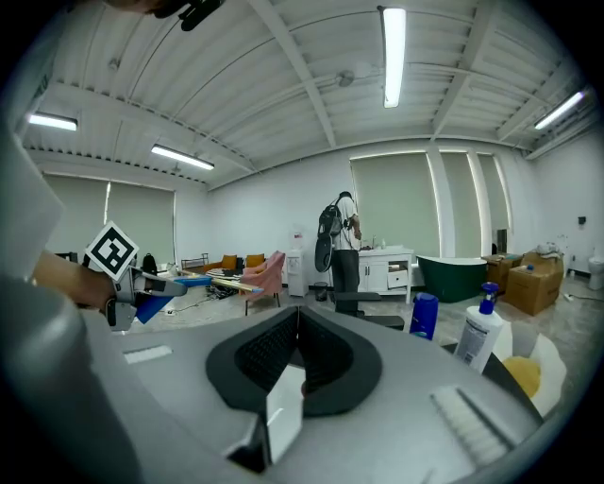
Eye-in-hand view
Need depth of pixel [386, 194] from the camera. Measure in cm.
228.7 cm.
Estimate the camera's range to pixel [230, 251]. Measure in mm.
3530 mm.
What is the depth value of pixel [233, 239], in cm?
349.3 cm.
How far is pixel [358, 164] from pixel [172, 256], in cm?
482.3 cm.
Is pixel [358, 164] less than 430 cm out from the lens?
Yes.
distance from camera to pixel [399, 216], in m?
2.210 m.
